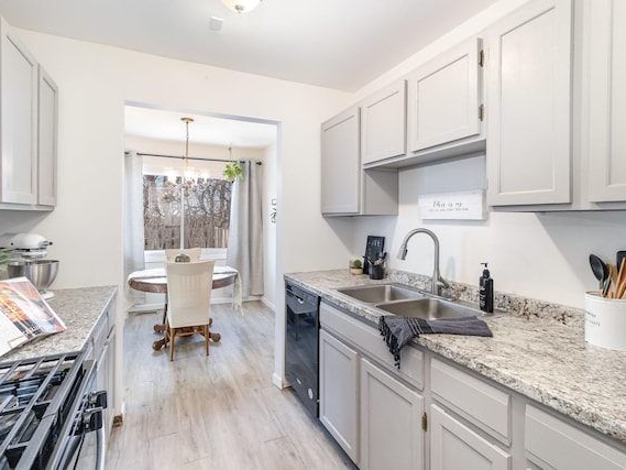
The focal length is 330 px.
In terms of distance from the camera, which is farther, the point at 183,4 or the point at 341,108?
the point at 341,108

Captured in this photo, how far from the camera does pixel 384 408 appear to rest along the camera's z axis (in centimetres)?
152

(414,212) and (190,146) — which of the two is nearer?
(414,212)

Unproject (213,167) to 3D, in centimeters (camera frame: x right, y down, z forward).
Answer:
(-158, -107, 512)

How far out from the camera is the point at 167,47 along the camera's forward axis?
7.03 ft

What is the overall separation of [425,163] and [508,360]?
1.44m

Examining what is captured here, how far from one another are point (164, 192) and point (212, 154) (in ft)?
3.09

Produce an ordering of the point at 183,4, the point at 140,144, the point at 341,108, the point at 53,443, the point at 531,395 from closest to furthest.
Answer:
the point at 53,443 < the point at 531,395 < the point at 183,4 < the point at 341,108 < the point at 140,144

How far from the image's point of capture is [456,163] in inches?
78.0

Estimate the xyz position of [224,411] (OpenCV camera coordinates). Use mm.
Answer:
(-641, 1275, 2337)

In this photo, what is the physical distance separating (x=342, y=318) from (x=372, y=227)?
3.64 feet

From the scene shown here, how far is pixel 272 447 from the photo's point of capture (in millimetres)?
1977

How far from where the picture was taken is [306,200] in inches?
109

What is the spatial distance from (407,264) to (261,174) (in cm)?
357

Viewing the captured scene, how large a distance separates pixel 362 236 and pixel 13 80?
7.83 feet

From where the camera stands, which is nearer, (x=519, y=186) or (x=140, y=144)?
(x=519, y=186)

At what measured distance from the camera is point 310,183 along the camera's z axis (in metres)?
2.77

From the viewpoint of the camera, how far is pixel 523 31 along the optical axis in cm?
130

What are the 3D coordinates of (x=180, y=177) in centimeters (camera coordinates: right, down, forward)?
(-205, -89, 497)

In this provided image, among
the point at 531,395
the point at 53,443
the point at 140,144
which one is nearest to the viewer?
the point at 53,443

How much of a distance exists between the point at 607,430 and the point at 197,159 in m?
5.14

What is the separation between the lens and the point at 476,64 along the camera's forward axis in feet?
4.85

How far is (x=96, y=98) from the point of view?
6.81 ft
